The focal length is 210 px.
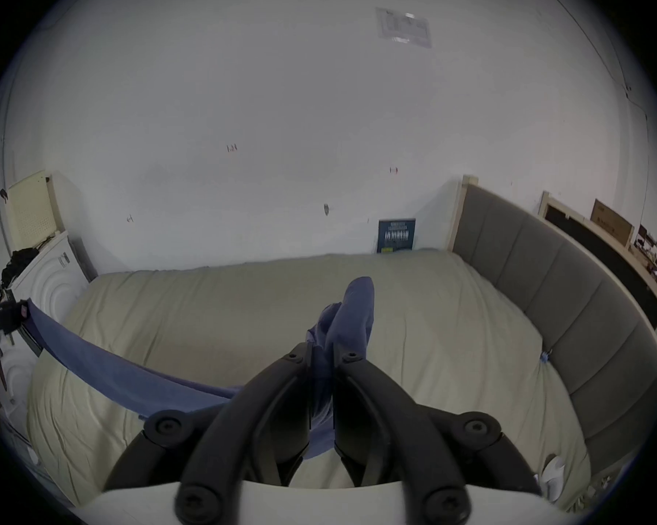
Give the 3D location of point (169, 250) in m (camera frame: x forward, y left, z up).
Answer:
(0.811, 0.769, 0.052)

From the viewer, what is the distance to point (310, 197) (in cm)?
77.0

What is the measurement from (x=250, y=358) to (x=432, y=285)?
1.833ft

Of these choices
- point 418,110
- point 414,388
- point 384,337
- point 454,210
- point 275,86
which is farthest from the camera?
point 454,210

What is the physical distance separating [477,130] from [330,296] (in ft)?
3.064

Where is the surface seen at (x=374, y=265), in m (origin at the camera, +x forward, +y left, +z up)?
(0.726, -0.163, -0.011)

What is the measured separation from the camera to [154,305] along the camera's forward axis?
566mm

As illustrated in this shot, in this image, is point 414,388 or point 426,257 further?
point 426,257

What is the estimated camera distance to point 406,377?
0.375 m

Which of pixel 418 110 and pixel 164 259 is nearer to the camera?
pixel 418 110

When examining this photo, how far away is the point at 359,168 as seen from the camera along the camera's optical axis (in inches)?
28.57

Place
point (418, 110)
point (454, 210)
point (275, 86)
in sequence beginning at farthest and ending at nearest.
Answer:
point (454, 210), point (418, 110), point (275, 86)

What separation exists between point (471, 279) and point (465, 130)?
62.1 cm

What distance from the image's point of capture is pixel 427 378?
36.4 centimetres

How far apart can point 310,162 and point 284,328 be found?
56.7cm

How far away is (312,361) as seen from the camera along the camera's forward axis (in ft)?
0.300

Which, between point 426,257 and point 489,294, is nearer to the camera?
point 489,294

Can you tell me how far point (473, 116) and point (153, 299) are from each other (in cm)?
149.2

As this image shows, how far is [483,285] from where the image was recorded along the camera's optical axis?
0.551 m

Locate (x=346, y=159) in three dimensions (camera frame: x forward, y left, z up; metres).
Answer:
(0.703, -0.068, 0.378)

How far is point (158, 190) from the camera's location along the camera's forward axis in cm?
65.9

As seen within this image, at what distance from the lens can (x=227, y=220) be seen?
30.54 inches

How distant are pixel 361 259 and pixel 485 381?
566 mm
